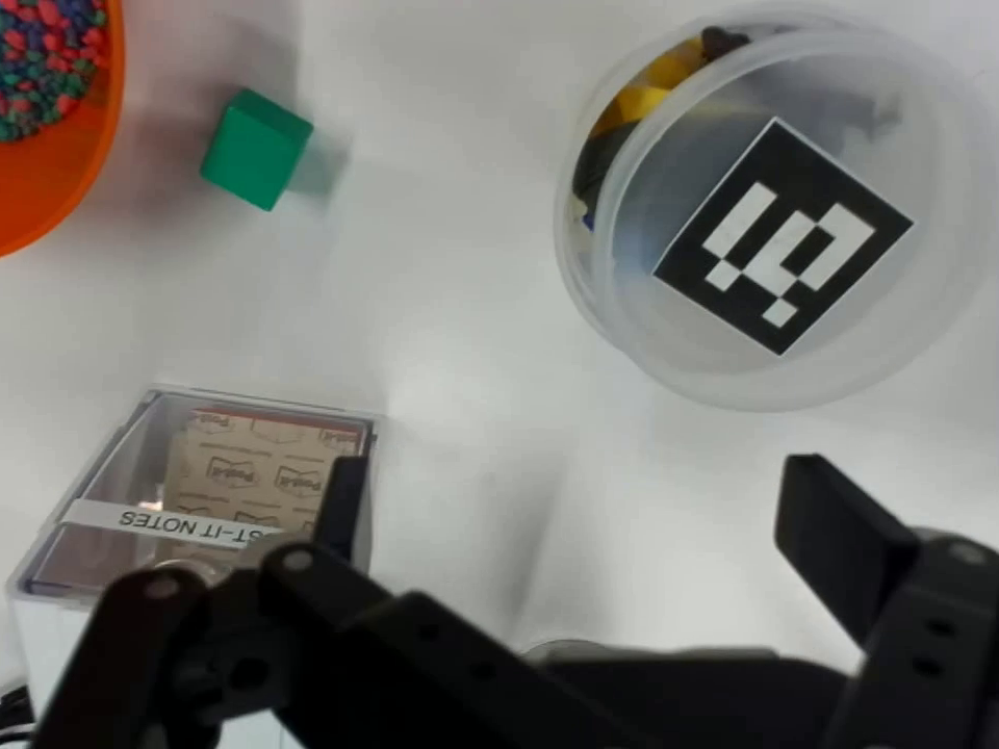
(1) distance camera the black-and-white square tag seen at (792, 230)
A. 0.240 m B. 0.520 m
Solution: A
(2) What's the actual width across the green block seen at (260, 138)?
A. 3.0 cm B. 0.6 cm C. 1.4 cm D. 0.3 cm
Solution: A
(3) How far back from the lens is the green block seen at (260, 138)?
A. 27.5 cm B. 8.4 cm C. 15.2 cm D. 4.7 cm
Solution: A
